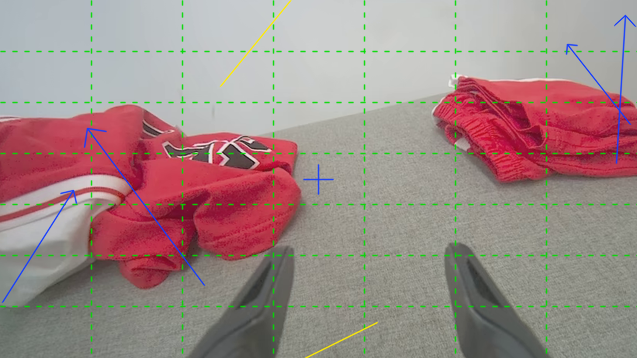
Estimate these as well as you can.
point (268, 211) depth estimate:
10.4 in
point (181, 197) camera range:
9.7 in
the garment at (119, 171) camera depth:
10.7 in
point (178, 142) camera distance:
13.8 in
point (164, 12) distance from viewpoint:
23.2 in
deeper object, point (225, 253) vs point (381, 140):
point (381, 140)
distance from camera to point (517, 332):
2.7 in
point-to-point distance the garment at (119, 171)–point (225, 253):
3.5 in
